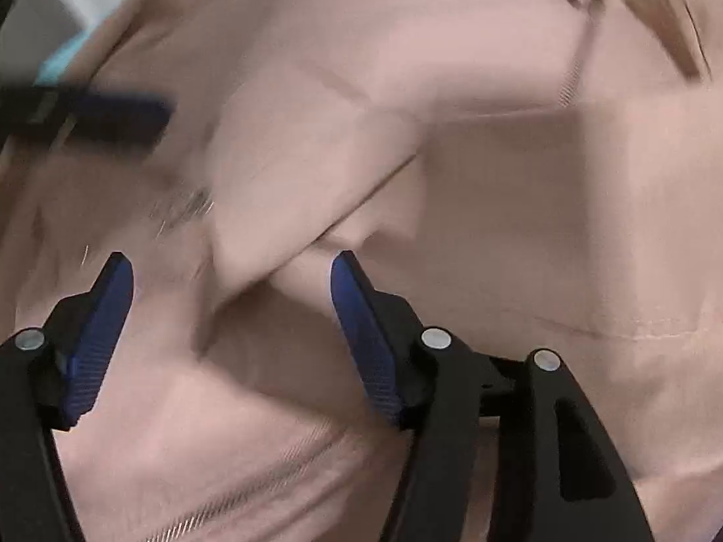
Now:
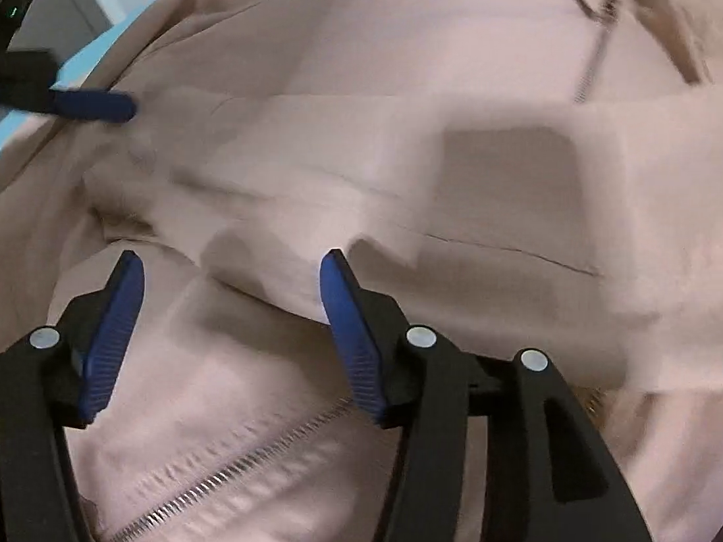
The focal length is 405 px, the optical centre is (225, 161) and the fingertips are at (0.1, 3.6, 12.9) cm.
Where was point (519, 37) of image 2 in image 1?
[495, 27]
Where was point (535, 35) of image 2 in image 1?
[512, 24]
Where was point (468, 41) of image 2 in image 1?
[442, 37]
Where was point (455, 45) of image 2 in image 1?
[428, 42]
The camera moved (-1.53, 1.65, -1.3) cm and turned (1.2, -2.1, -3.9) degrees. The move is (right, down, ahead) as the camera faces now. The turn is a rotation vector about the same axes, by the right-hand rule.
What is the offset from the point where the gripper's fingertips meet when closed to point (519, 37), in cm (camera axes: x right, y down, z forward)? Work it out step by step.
In image 1: (495, 27)
Lens distortion: too large to triangulate
Depth by eye ≈ 18.9 cm
Right of the camera ≈ 17.8 cm
Down from the camera ≈ -7.5 cm
Offset = (right, down, depth) - fingertips = (17.8, -7.5, 18.9) - (0.1, 3.6, 12.9) = (17.7, -11.1, 6.0) cm
If I closed now, would that point be between the fingertips? no
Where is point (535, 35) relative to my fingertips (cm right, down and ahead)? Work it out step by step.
In image 1: (512, 24)
Lens distortion: too large to triangulate
Depth by eye ≈ 18.3 cm
Right of the camera ≈ 18.8 cm
Down from the camera ≈ -7.6 cm
Offset = (right, down, depth) - fingertips = (18.8, -7.6, 18.3) - (0.1, 3.6, 12.9) = (18.7, -11.2, 5.4) cm
If I closed now, would that point be between the fingertips? no
